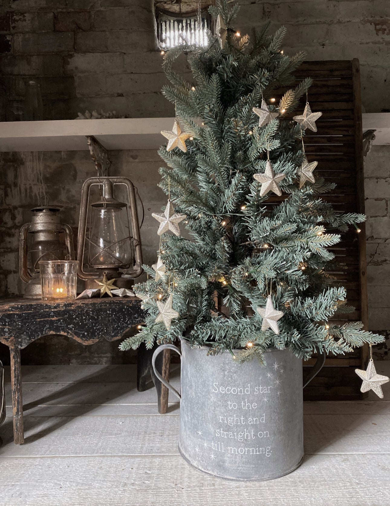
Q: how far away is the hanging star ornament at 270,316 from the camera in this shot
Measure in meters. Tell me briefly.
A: About 1.16 m from the camera.
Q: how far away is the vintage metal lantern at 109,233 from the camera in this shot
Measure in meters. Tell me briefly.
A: About 1.68 m from the camera.
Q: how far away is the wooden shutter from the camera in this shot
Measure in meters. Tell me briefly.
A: About 1.69 m from the camera.
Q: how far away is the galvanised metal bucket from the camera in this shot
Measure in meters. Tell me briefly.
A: About 1.21 m from the camera.
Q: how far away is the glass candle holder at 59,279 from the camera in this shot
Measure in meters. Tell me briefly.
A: About 1.51 m from the camera.
